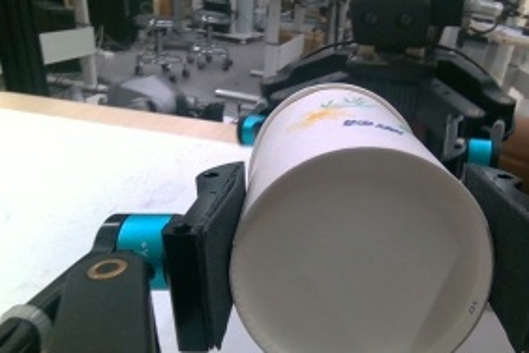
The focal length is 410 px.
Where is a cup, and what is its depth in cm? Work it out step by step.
Position in the image: (361, 275)
Edges: (250, 334), (439, 161)
Span in pixels = sqrt((439 - 250)^2 + (334 - 161)^2) = 256 px
Physical span ≈ 5.0 cm
Depth = focal length * physical span / span in pixels = 410 * 5.0 / 256 = 8.0 cm
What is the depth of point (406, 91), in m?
0.217
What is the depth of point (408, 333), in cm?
8.2
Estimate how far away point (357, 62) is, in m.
0.224
